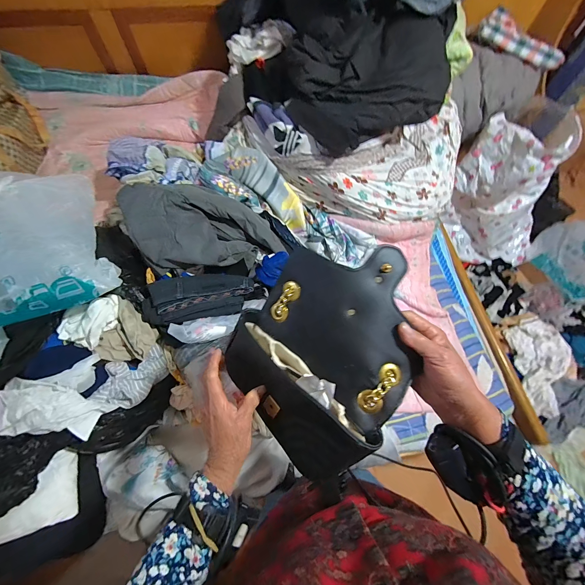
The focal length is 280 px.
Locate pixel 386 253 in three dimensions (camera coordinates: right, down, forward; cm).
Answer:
(11.3, -4.7, 33.2)

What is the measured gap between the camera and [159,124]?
1250 millimetres

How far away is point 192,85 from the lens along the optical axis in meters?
1.277

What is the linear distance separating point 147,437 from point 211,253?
20.95 inches

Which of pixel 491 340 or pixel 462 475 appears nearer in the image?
pixel 462 475

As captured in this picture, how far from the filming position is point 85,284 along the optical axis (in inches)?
23.62

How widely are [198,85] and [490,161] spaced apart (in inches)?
52.86

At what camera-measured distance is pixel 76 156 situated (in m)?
1.201

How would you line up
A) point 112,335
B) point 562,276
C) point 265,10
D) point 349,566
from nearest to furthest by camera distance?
point 349,566 → point 112,335 → point 265,10 → point 562,276

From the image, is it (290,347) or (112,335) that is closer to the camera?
(290,347)

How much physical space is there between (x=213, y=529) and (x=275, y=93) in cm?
107.5

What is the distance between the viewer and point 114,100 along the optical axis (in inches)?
52.51

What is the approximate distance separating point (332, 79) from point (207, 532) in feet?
3.324

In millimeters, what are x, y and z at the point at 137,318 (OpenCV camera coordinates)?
(-396, 67, 706)

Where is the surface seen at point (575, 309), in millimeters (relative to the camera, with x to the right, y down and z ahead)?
(1496, 87, 1458)

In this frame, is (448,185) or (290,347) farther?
(448,185)

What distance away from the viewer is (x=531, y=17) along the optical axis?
55.70 inches

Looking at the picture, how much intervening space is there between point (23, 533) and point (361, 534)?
76.6cm

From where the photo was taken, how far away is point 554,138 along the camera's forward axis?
1085 millimetres

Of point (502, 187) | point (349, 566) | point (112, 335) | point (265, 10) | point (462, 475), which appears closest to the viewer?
point (349, 566)

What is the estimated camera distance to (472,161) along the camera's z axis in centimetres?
124.7

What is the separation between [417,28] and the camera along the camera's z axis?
0.756 meters

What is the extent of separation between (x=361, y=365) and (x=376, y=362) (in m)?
0.019
